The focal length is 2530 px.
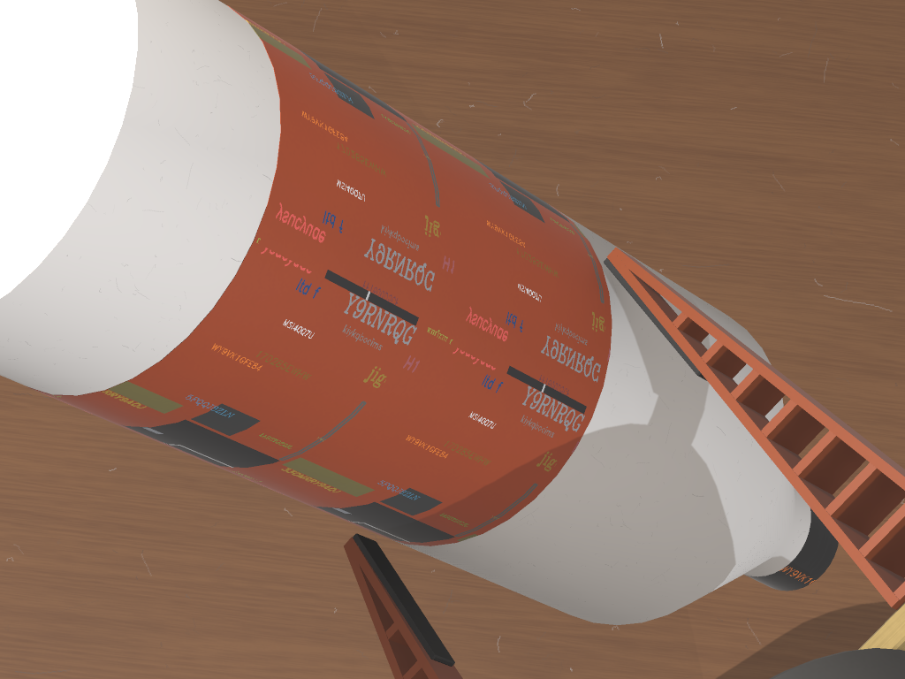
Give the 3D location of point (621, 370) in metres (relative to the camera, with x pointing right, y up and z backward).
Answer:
(0.039, -0.007, -0.579)

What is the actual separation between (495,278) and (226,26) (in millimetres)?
86

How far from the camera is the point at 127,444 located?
0.857 metres

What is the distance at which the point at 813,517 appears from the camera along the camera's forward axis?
0.697 metres

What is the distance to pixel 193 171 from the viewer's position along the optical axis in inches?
18.71

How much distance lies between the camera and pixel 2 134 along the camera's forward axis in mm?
482

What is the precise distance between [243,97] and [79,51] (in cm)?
3.3

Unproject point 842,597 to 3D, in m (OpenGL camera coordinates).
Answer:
(0.127, -0.084, -0.823)

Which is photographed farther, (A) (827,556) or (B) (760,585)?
(B) (760,585)

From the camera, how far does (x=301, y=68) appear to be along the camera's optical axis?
0.514 metres

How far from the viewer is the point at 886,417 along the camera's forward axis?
87.0cm

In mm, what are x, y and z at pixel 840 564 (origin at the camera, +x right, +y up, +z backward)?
(128, -74, -832)

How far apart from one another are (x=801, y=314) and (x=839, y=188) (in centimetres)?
6.4

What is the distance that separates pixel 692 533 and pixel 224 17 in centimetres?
18.9

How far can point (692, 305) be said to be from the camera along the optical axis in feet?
1.860

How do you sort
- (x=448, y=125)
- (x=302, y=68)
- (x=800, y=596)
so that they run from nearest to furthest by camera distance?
(x=302, y=68) < (x=800, y=596) < (x=448, y=125)

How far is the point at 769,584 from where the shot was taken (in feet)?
2.325

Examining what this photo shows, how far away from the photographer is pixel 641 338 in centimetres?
58.7

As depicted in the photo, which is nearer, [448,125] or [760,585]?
[760,585]

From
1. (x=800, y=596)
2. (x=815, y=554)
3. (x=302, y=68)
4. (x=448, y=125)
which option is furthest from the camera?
(x=448, y=125)

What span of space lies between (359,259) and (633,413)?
0.328 feet
